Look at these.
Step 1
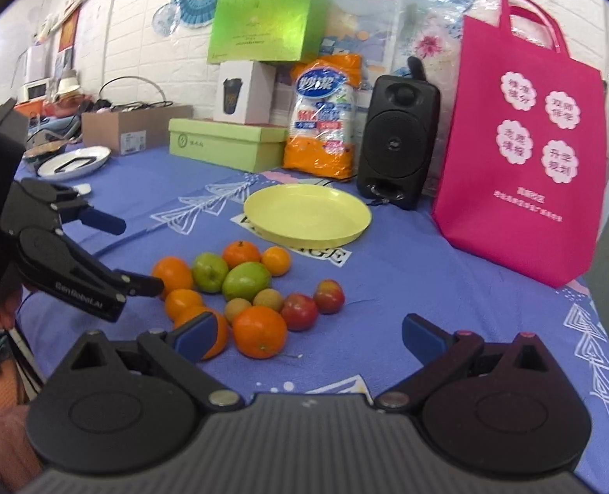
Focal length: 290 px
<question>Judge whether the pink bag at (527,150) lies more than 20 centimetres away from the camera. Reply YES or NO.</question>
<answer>YES</answer>
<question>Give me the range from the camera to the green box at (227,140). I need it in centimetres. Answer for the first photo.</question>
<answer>55.7</answer>
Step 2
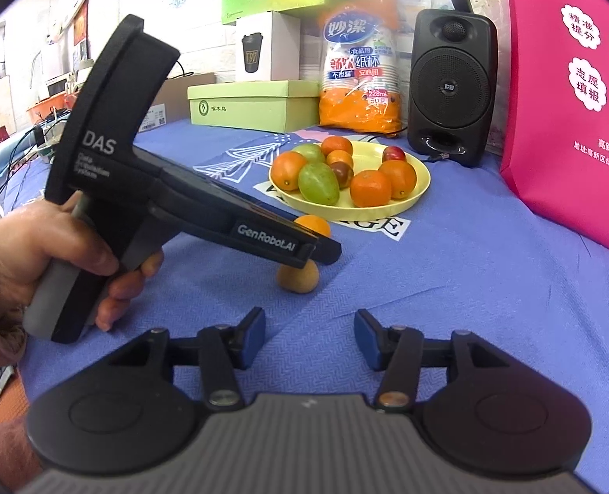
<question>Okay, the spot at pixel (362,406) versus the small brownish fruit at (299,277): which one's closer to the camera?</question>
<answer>spot at pixel (362,406)</answer>
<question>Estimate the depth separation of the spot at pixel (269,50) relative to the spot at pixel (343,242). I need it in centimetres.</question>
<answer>21.0</answer>
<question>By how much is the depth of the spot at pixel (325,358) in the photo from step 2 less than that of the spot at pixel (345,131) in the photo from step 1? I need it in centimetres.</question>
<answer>38.9</answer>
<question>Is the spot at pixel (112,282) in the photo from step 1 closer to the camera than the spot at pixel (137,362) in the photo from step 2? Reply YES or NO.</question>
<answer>NO</answer>
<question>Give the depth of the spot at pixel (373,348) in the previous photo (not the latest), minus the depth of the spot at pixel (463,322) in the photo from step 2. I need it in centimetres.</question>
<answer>6.8</answer>
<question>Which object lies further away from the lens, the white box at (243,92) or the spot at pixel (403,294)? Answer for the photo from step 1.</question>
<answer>white box at (243,92)</answer>
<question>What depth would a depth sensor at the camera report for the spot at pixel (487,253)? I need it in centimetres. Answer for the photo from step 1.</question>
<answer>36.6</answer>
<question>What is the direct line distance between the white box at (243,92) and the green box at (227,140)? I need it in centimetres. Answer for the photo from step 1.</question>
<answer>11.7</answer>
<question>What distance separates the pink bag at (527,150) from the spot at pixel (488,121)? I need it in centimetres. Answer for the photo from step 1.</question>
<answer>7.9</answer>
